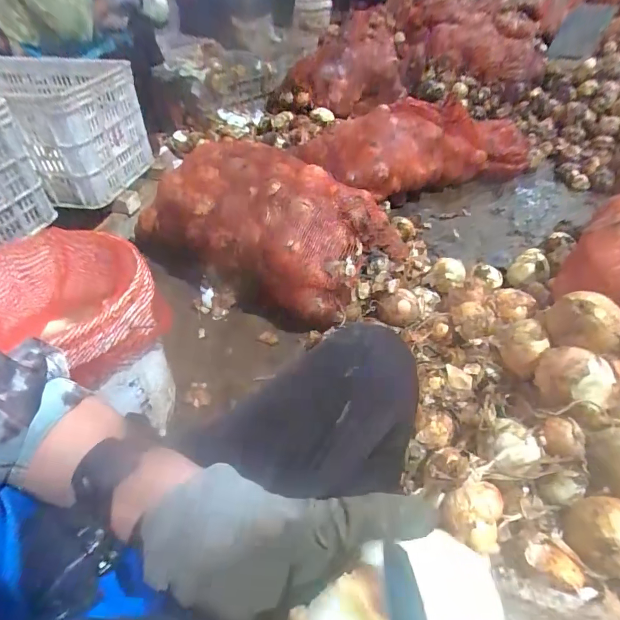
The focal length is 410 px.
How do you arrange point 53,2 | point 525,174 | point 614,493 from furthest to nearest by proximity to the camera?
point 525,174, point 53,2, point 614,493

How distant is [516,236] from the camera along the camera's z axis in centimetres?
126.4

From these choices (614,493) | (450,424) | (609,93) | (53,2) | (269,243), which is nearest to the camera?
(614,493)

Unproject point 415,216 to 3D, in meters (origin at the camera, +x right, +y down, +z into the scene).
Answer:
(0.363, -0.321, 1.405)

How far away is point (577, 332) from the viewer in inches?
26.29

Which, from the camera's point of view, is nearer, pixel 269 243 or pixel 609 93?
pixel 269 243

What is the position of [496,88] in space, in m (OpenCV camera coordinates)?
(0.909, -1.078, 1.997)

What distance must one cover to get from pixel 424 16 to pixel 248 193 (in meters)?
2.01

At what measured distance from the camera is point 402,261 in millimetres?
1019

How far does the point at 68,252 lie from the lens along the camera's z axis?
72.9 cm

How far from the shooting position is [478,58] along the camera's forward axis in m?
1.89

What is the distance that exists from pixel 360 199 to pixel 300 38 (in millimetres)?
1248

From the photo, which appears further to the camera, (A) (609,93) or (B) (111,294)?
(A) (609,93)

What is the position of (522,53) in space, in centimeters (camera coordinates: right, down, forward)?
(93.2, -112.9, 180.1)

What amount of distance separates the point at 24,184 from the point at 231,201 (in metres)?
0.48

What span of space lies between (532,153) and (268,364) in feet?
4.26

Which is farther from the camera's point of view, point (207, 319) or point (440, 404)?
point (207, 319)

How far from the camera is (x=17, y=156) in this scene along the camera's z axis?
0.93 meters

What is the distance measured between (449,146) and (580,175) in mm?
541

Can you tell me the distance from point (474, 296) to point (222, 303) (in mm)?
604

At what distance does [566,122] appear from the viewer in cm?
164.1

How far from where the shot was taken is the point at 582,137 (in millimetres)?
1675

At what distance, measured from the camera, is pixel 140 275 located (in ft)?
2.08
